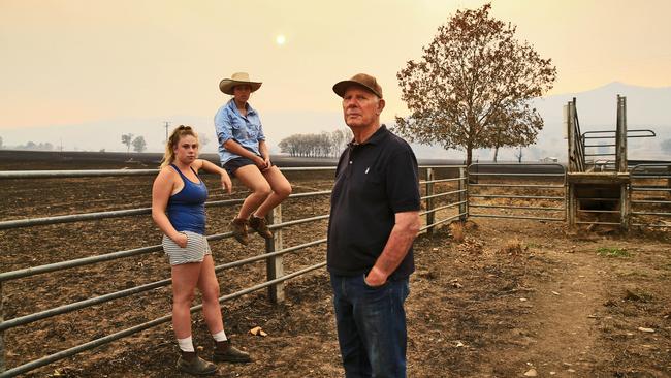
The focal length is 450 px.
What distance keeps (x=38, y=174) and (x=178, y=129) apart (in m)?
0.95

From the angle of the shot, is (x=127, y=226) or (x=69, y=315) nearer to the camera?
(x=69, y=315)

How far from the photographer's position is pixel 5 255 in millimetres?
7645

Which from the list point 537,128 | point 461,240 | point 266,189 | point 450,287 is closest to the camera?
point 266,189

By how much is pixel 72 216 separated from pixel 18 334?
2139 mm

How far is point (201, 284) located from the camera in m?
3.59

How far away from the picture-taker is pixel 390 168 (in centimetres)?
217

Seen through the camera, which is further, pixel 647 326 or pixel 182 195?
pixel 647 326

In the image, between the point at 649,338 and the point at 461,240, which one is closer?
the point at 649,338

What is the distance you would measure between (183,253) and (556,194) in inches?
882

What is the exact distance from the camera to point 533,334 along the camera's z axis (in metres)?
4.32

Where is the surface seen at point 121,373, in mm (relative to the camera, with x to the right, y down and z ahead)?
(-1658, 1426, 3486)

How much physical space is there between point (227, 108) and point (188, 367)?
218 cm

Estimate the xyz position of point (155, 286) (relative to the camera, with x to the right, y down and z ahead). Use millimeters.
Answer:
(-1463, 792, 3658)

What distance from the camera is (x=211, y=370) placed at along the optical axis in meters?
3.46

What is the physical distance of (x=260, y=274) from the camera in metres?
6.55

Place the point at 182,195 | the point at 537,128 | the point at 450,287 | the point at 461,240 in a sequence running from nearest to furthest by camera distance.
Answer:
1. the point at 182,195
2. the point at 450,287
3. the point at 461,240
4. the point at 537,128

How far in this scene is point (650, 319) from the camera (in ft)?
15.0

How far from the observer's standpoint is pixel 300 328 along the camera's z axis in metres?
4.48

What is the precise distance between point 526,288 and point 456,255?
202 centimetres

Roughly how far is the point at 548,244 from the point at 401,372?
773 centimetres

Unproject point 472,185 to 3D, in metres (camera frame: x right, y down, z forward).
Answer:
(3.42, -0.09, 11.26)

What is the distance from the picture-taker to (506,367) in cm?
363
